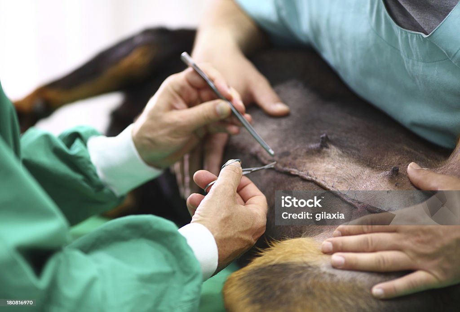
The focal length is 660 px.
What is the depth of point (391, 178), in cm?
61.6
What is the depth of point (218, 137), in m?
0.768
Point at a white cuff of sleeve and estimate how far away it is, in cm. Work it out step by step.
Position in the image: (119, 162)
Endpoints: (91, 136), (142, 183)
Apparent size = √((142 − 91)² + (183 − 136)²) = 69 px
Physical size ≈ 8.0 cm
Depth = focal length × physical size ÷ apparent size = 660 × 8.0 ÷ 69 = 76.5 cm
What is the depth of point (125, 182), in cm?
78.1
